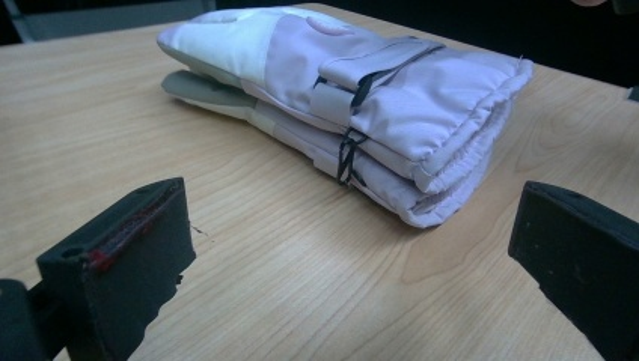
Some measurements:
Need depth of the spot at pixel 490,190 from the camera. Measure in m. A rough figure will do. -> 0.20 meters
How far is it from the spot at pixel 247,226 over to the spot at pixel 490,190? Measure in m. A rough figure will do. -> 0.15 meters
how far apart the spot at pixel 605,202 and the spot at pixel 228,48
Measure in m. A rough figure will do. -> 0.25 meters
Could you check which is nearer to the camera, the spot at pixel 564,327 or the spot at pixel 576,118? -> the spot at pixel 564,327
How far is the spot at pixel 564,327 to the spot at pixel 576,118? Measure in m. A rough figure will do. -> 0.22 meters
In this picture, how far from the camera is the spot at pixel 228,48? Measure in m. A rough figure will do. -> 0.20 meters
